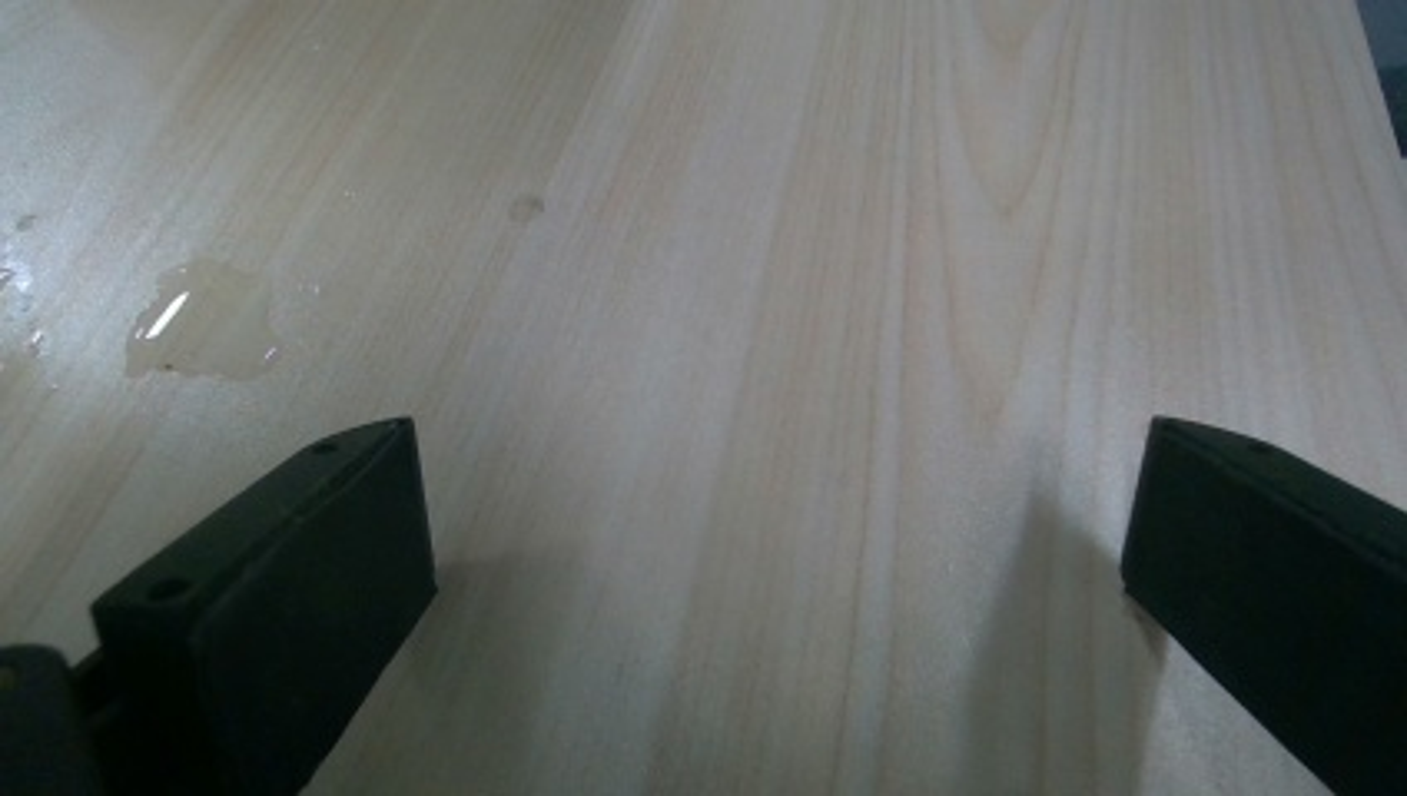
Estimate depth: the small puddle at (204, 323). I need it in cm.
It's 11.3 centimetres away.
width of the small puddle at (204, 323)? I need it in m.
Best guess: 0.021 metres.
